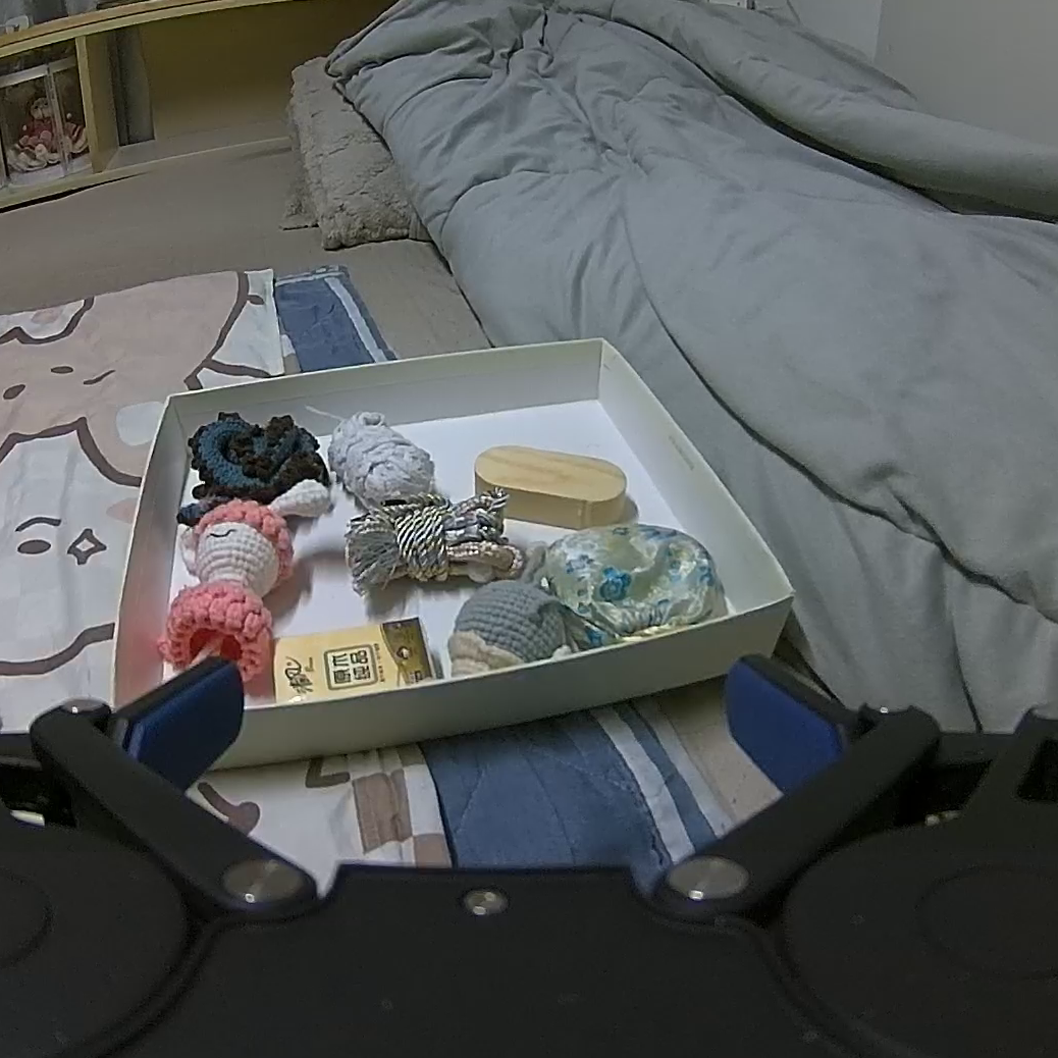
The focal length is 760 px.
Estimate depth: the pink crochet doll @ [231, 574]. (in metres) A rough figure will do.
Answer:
about 0.36m
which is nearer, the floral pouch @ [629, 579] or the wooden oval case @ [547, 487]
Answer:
the floral pouch
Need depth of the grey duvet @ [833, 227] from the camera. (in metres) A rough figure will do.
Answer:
about 0.48m
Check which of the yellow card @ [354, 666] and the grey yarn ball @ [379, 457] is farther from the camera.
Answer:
the grey yarn ball
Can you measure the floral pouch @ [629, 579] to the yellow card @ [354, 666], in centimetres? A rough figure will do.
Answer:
about 14cm
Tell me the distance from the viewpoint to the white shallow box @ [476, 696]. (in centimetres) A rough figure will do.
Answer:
about 31cm
